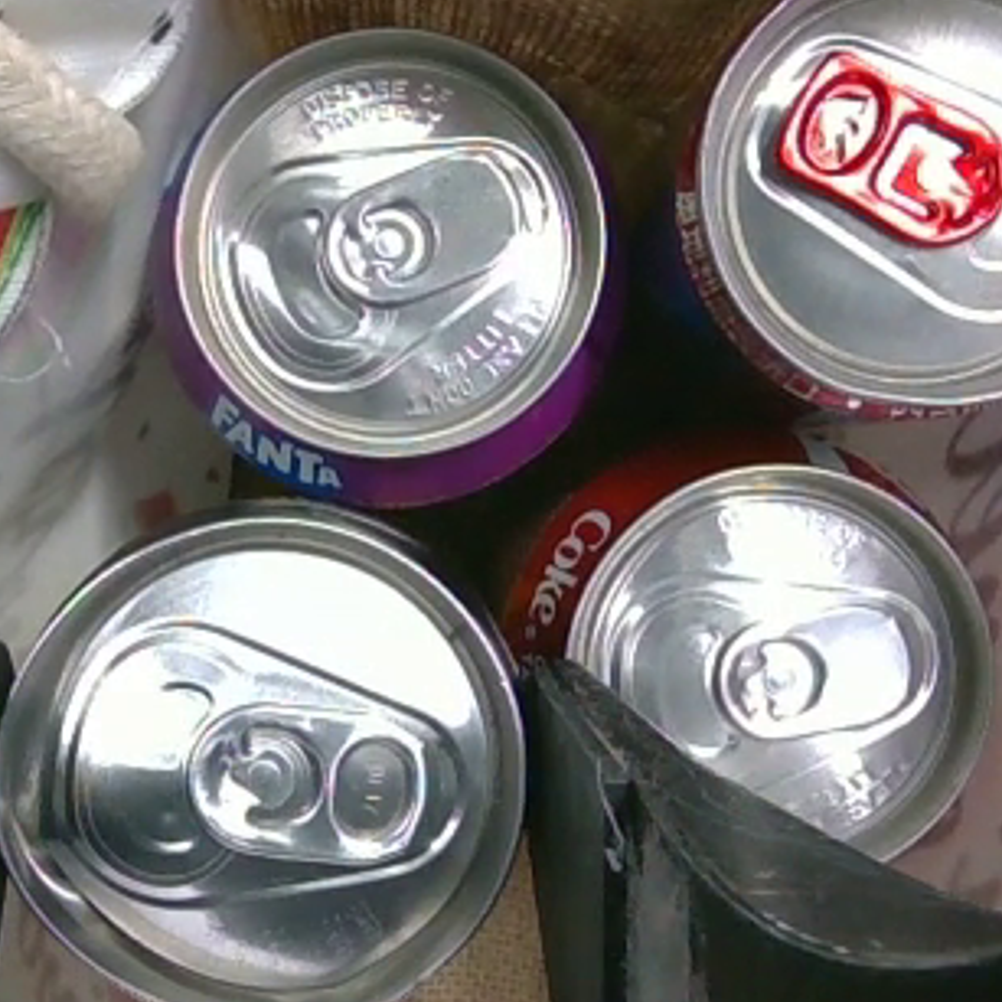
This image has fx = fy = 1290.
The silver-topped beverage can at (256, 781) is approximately 5.3 cm in width.
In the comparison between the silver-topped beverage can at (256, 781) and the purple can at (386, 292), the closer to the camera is the silver-topped beverage can.
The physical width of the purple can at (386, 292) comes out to 5.7 cm.
